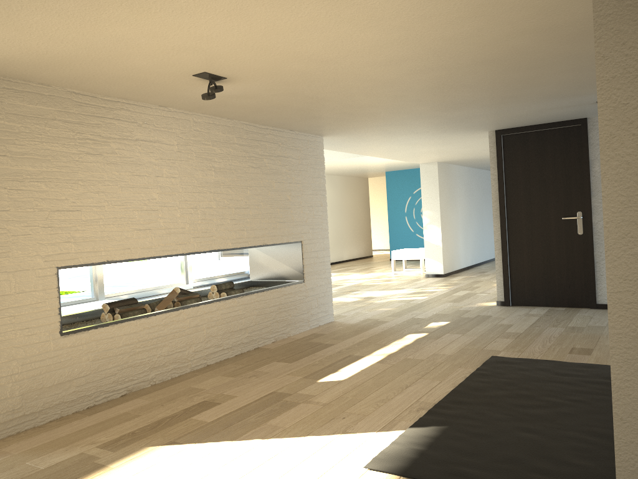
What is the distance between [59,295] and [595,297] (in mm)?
4971

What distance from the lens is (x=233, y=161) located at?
461 cm

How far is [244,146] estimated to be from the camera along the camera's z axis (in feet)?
15.5

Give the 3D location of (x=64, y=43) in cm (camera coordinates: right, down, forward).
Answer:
(-118, -88, 257)

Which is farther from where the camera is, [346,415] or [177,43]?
[346,415]

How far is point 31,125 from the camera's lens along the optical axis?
315 cm

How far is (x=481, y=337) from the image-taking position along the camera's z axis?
4693mm

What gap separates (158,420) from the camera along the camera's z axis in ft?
10.1

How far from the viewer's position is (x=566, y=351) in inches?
160

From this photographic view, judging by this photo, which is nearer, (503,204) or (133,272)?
(503,204)

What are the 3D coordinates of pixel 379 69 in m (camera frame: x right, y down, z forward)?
(0.37, -0.98, 3.34)

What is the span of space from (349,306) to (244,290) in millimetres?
1718

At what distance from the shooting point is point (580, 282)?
18.9 ft

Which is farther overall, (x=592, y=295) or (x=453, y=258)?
(x=453, y=258)

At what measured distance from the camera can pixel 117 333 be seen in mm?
3582

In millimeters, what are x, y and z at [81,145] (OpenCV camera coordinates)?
(-1472, -537, 3422)

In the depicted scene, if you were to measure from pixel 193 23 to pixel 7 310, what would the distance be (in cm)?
185

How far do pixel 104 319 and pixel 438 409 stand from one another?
8.04ft

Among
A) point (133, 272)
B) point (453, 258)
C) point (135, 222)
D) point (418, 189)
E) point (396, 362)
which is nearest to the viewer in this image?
point (135, 222)

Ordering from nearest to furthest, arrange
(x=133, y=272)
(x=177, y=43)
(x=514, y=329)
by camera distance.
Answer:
(x=177, y=43)
(x=514, y=329)
(x=133, y=272)

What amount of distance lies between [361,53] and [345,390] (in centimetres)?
200

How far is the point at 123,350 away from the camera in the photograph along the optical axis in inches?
142

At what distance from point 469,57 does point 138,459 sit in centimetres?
275
